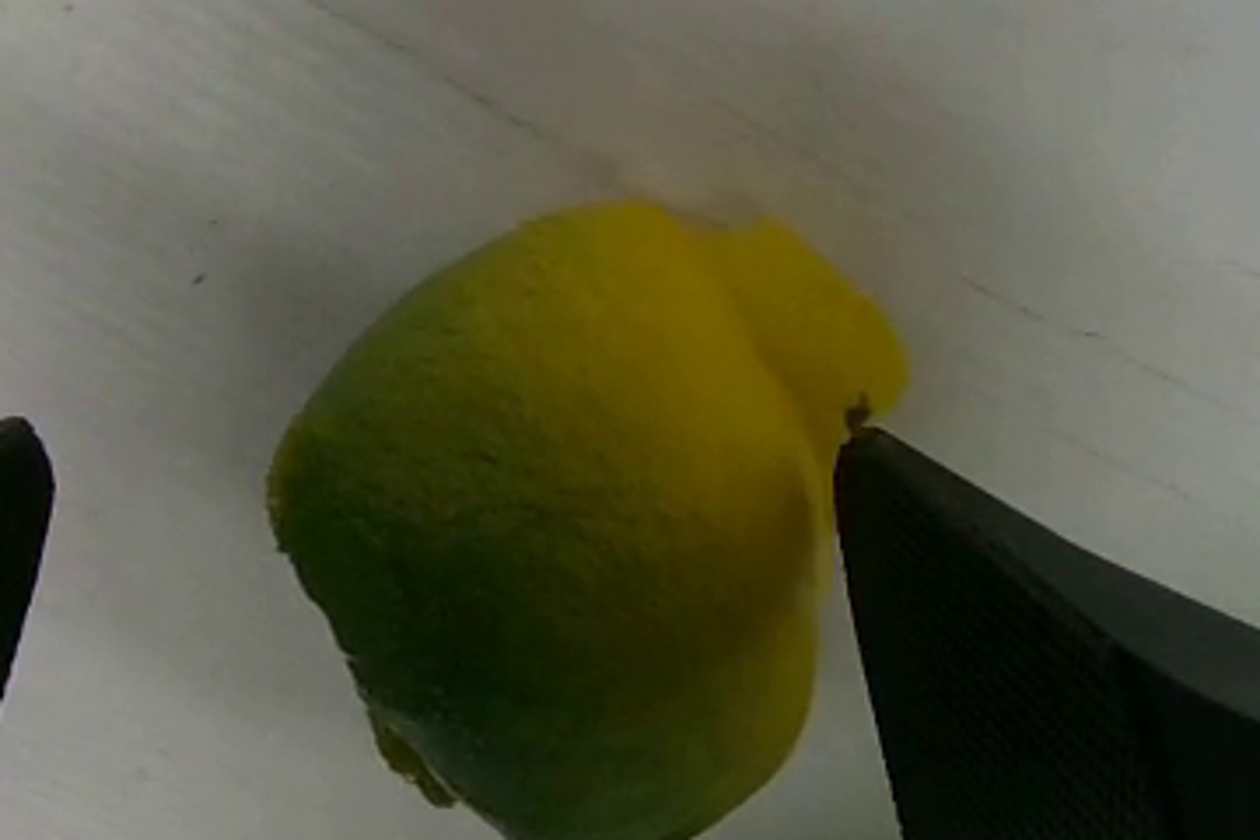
Give me the depth of the yellow fruit. Give it in cm. Use a full sentence.
Seen from the camera, the yellow fruit lies at a depth of 13.4 centimetres.
What would you say the width of the yellow fruit is? Give it in cm. Use a full sentence.
For the yellow fruit, the width is 6.0 centimetres.
